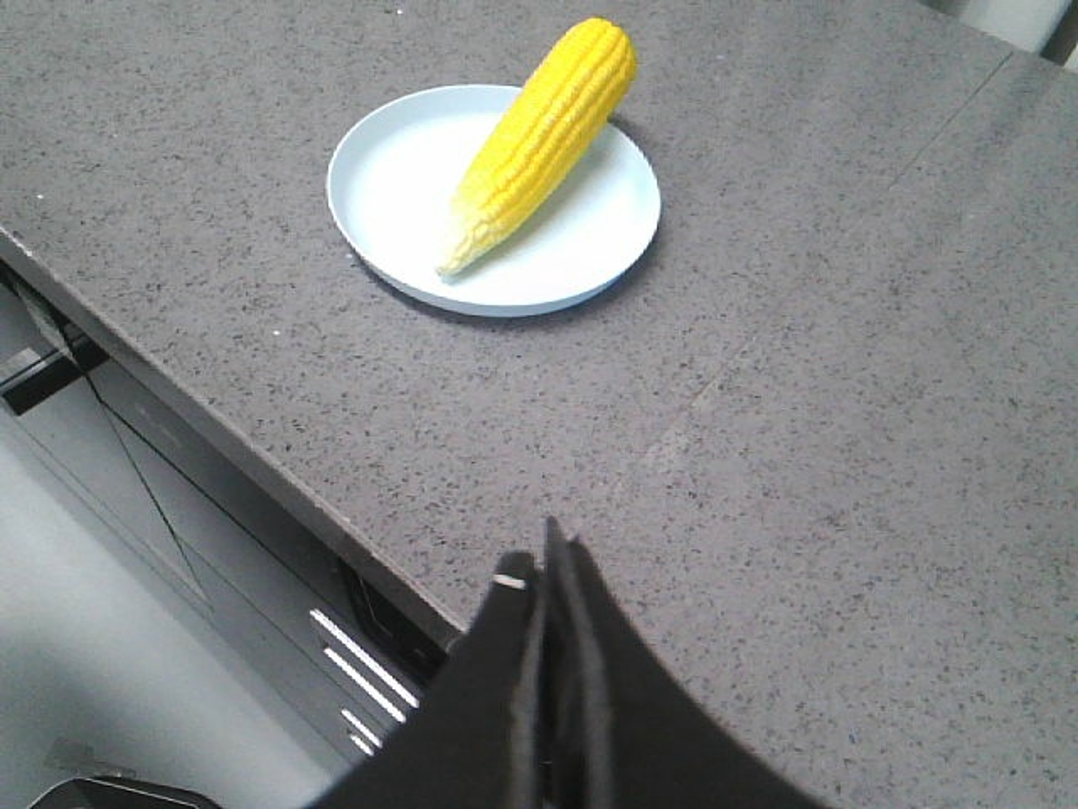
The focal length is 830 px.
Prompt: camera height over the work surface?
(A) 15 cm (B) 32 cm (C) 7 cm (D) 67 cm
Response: (B) 32 cm

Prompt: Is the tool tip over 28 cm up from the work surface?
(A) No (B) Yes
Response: (A) No

